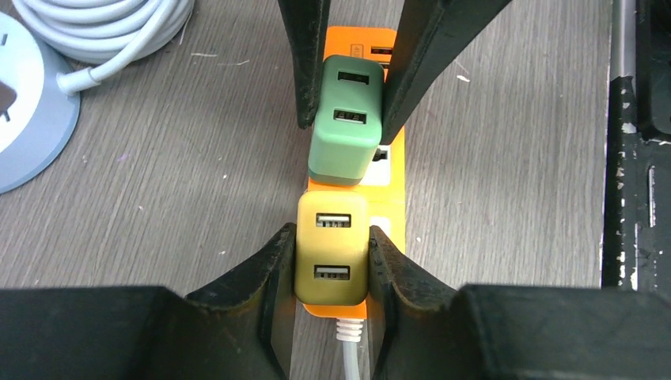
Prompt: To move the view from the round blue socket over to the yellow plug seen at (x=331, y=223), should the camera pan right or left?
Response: Right

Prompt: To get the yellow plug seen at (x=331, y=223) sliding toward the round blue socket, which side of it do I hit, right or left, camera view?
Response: Right

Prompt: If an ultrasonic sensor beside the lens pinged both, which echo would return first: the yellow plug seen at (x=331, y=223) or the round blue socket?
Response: The yellow plug

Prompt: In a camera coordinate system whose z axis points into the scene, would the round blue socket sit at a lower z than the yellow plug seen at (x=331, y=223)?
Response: No

